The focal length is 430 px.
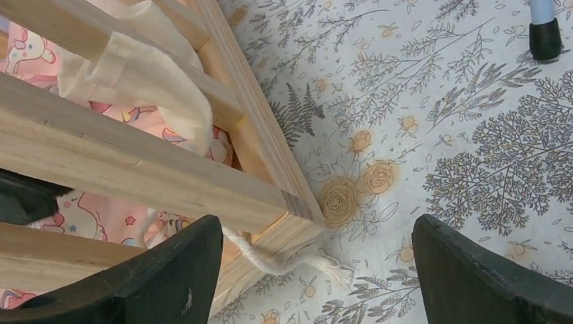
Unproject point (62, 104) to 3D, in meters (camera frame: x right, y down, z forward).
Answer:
(-0.075, -0.019, 0.151)

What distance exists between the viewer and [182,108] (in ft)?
0.76

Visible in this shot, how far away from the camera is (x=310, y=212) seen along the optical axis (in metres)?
0.25

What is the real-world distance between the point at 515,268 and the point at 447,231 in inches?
1.13

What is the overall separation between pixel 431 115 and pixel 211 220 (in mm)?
244

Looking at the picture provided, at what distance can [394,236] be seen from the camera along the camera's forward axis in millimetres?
320

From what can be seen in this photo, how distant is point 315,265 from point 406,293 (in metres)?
0.08

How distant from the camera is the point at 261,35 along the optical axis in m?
0.50

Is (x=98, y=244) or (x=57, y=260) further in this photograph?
(x=98, y=244)

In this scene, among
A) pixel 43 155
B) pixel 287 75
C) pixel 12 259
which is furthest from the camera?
pixel 287 75

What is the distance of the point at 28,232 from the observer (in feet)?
0.63

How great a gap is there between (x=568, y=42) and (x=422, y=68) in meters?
0.11

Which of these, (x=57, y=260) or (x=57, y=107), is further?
(x=57, y=260)

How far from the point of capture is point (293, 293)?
35.9cm

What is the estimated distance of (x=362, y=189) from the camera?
350 mm

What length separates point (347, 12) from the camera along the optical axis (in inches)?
16.87

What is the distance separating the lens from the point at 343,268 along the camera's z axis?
0.34 meters

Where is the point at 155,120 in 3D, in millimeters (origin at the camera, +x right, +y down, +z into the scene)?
(-84, -27, 284)

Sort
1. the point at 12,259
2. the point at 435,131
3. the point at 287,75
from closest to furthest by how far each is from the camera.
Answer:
the point at 12,259 < the point at 435,131 < the point at 287,75

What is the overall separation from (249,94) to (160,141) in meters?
0.14

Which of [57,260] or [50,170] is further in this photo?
[57,260]

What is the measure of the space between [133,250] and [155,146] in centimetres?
7.9

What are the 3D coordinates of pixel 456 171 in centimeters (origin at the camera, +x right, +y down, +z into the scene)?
(12.5, 0.7, 30.6)
